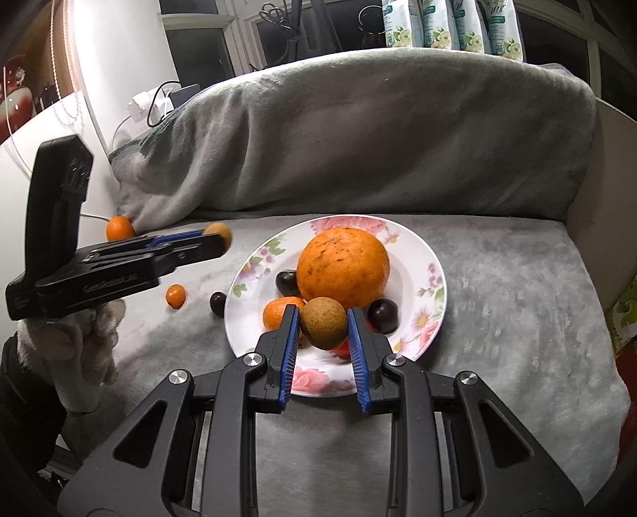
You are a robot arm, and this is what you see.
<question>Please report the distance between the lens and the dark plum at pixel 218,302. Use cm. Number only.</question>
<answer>21.8</answer>
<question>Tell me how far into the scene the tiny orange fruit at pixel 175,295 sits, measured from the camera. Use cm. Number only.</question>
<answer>23.9</answer>
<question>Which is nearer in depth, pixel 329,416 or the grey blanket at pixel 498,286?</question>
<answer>pixel 329,416</answer>
